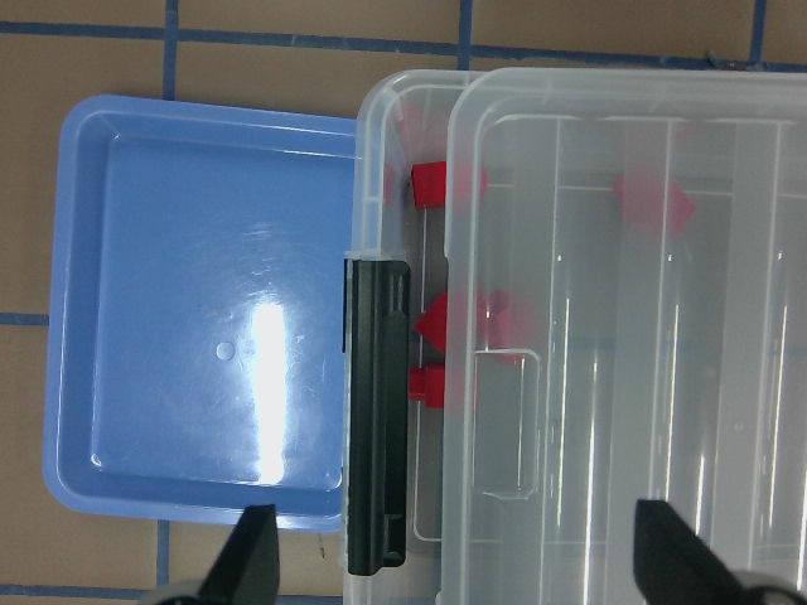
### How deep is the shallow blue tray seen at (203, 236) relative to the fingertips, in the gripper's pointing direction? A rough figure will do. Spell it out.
thirteen inches

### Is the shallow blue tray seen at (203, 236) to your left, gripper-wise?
yes

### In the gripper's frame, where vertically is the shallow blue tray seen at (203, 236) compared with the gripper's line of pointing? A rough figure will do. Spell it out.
three inches up

